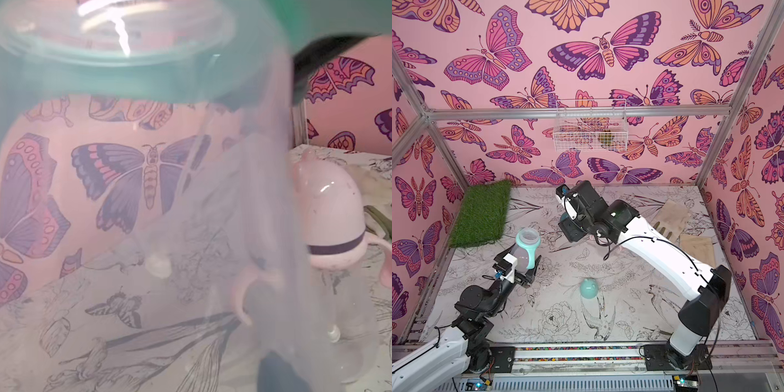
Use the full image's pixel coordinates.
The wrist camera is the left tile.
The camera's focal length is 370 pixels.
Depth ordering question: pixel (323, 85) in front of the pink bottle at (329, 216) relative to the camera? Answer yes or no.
No.
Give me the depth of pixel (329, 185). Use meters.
Roughly 0.318 meters.
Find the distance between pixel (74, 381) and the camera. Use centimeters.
Roughly 19.1 centimeters.
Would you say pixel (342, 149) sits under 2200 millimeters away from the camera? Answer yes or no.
Yes.
